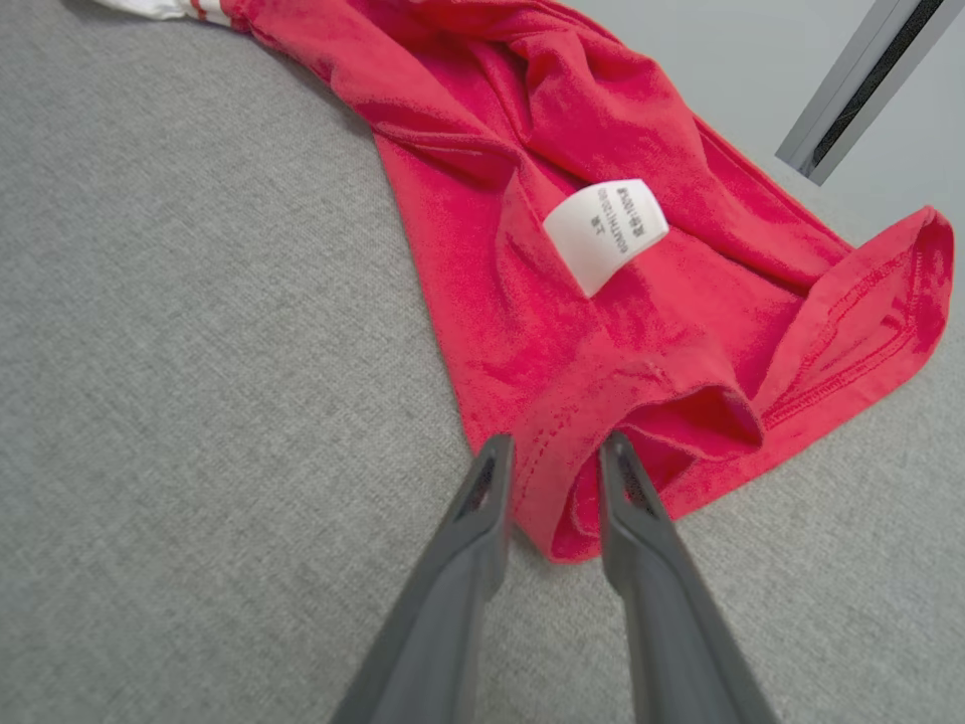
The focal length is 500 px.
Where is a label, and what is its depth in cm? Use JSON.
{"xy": [603, 227], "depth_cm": 12.9}
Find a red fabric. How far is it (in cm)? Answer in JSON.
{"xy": [760, 325], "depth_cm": 17.3}
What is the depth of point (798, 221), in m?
0.21
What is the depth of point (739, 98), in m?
0.56
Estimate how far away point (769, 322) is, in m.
0.17
